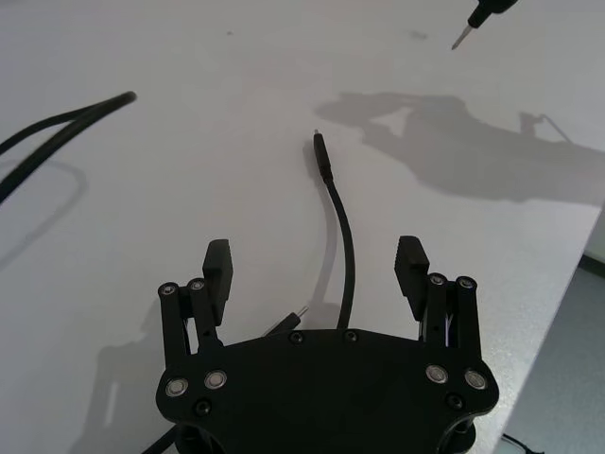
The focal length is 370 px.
From the viewpoint of this photo, pixel 59,415 is 192 millimetres away.
From the viewpoint of this photo, pixel 247,144 is 287 millimetres away.
From the viewpoint of this photo, pixel 503,197 is 259 millimetres away.
From the viewpoint of this photo, pixel 375,160 is 277 millimetres away.
From the viewpoint of this photo, pixel 284,91 is 318 millimetres away.
From the viewpoint of this photo, pixel 269,114 is 303 millimetres away.
Along the camera's viewing axis, pixel 603,248 is 1162 millimetres out.
The distance from pixel 247,144 to pixel 603,248 is 1331 millimetres.
